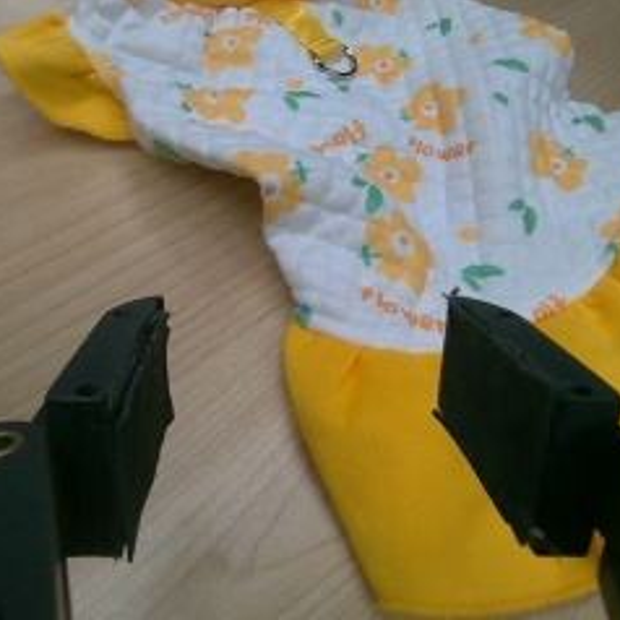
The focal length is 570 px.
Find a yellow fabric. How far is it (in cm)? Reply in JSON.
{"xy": [37, 53], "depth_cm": 22.1}
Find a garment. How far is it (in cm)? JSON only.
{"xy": [451, 183], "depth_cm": 21.4}
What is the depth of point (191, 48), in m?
0.243
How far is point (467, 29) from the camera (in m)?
0.270
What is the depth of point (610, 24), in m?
0.318
